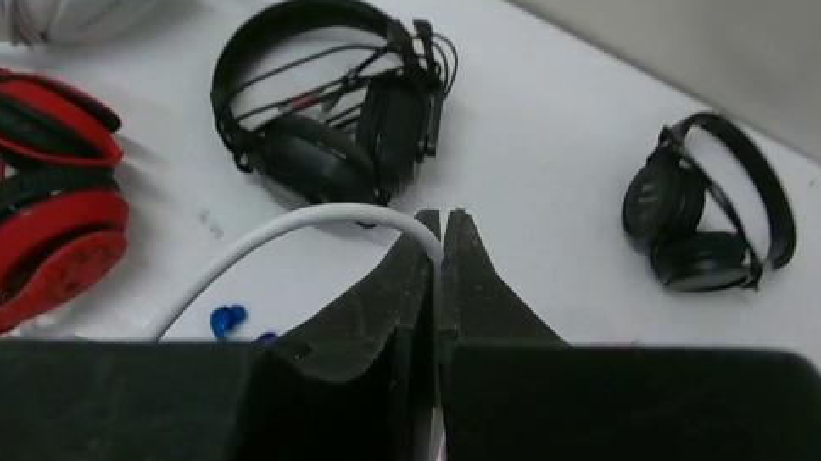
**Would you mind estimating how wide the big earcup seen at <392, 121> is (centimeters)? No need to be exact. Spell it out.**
five centimetres

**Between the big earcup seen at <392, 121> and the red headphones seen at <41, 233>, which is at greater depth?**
the big earcup

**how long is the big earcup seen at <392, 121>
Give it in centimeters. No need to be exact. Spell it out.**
eight centimetres

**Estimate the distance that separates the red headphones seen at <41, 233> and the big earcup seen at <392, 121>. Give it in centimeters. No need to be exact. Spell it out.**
twenty-two centimetres

